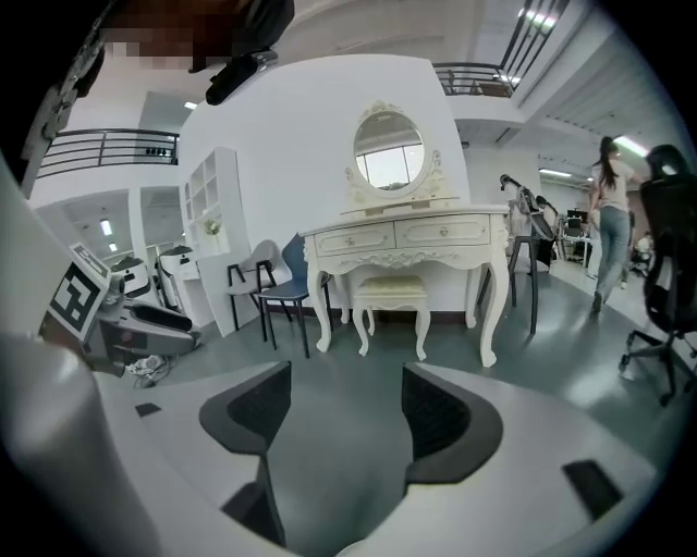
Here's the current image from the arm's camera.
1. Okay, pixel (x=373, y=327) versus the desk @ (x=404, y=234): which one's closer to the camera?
the desk @ (x=404, y=234)
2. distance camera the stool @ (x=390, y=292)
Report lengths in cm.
72.0 centimetres
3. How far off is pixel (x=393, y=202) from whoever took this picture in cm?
90.2 centimetres
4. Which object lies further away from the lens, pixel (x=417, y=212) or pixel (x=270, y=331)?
pixel (x=270, y=331)
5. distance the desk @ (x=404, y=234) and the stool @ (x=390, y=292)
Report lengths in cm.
25.9 centimetres
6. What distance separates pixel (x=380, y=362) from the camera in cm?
79.6 centimetres
